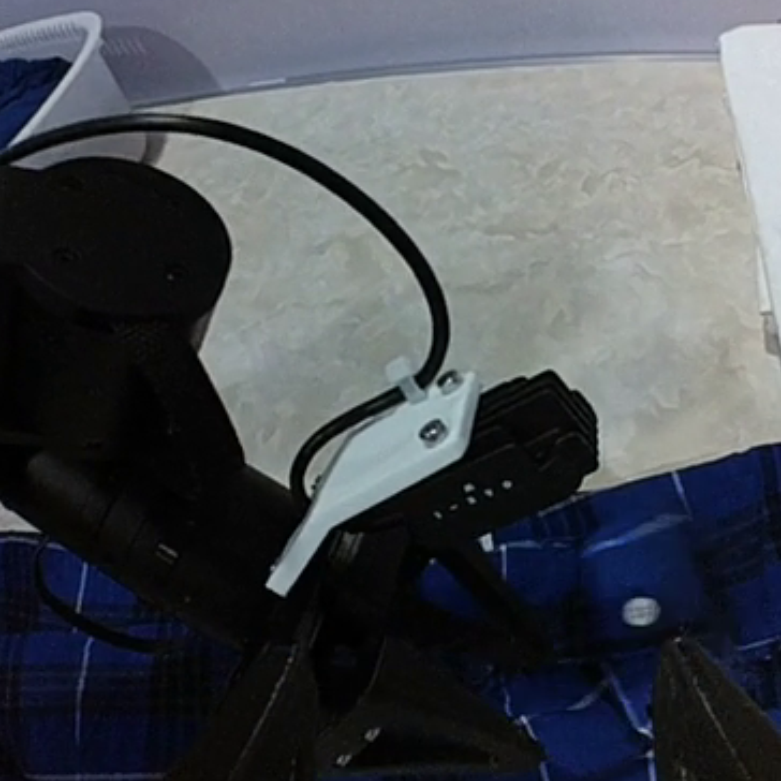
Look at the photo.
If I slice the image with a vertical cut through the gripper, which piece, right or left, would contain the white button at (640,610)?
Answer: Right.
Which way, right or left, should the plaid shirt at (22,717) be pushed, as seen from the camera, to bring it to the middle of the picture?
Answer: Right.
